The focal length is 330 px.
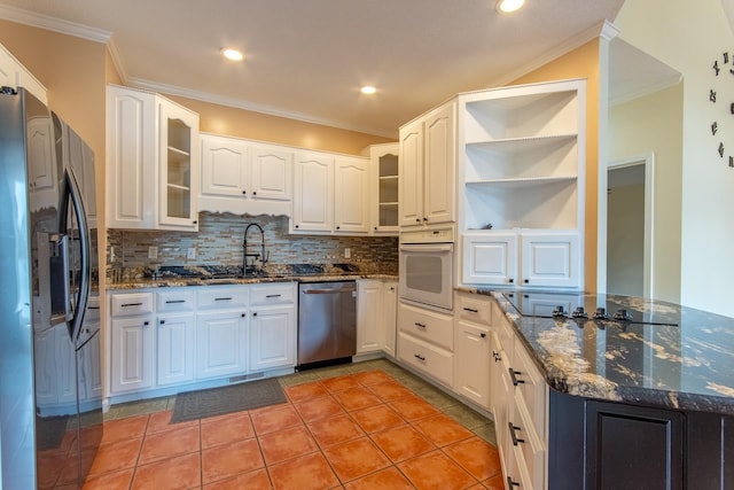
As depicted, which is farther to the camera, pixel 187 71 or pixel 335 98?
pixel 335 98

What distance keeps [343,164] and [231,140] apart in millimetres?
1122

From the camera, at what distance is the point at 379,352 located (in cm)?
337

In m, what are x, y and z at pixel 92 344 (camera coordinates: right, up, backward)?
(-1.41, -0.51, -1.68)

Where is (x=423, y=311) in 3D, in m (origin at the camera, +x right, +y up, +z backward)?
(0.48, -0.56, -2.73)

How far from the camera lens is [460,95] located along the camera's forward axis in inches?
93.3

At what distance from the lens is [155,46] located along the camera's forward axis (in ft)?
7.64

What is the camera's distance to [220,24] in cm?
211

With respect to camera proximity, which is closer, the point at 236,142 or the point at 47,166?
the point at 47,166

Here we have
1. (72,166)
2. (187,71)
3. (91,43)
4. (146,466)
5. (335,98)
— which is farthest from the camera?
(335,98)

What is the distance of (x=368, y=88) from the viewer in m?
2.98

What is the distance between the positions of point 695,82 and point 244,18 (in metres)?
3.65

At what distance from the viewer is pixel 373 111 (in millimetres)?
3516

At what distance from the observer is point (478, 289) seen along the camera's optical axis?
2195 mm

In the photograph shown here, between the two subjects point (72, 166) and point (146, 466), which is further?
point (146, 466)

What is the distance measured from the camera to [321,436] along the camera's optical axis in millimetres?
1989

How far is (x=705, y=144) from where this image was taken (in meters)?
2.88

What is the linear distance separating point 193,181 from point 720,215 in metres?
4.78

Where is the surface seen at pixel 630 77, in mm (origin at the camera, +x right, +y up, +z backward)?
(2154, 1370, -2662)

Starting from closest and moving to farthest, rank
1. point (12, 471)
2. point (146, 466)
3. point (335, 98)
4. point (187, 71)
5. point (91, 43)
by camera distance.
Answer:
point (12, 471), point (146, 466), point (91, 43), point (187, 71), point (335, 98)

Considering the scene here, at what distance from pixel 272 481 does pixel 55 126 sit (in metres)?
1.86

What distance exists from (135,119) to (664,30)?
4.03m

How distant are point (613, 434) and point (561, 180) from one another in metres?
1.92
